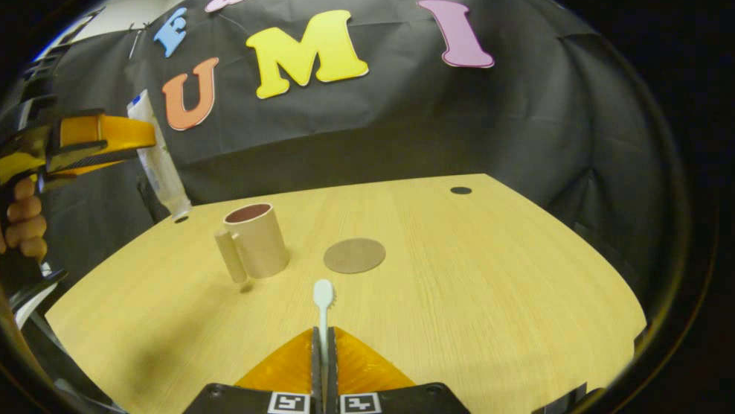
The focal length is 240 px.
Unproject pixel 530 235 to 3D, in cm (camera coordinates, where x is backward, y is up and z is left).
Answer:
(-32.2, -4.5, -27.0)

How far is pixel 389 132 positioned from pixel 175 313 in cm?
66.8

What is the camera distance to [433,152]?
659 mm

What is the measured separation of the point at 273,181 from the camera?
0.729 m

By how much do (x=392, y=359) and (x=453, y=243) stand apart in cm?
21.9

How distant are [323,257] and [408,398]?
11.57 inches

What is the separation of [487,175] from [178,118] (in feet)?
3.721

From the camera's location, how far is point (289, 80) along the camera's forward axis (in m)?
0.615

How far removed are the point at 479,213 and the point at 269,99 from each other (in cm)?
67.7

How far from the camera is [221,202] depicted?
770 millimetres

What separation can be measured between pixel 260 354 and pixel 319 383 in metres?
0.142

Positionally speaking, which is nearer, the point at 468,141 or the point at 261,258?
the point at 261,258

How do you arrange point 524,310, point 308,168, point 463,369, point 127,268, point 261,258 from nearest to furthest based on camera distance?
point 463,369
point 524,310
point 261,258
point 127,268
point 308,168

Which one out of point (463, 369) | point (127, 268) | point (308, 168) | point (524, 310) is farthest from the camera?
point (308, 168)

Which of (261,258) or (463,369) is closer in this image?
(463,369)

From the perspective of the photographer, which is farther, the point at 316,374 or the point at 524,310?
the point at 524,310

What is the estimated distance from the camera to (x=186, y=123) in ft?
2.212

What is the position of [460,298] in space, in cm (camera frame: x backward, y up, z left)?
(-22.6, -10.7, -10.4)

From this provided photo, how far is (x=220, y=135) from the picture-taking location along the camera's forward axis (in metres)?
0.679

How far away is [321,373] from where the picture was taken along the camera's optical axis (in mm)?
85

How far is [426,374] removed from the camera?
5.66 inches

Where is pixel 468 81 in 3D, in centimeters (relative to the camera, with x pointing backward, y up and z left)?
(-54.4, 39.9, -29.7)

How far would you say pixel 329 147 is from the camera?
0.676 meters
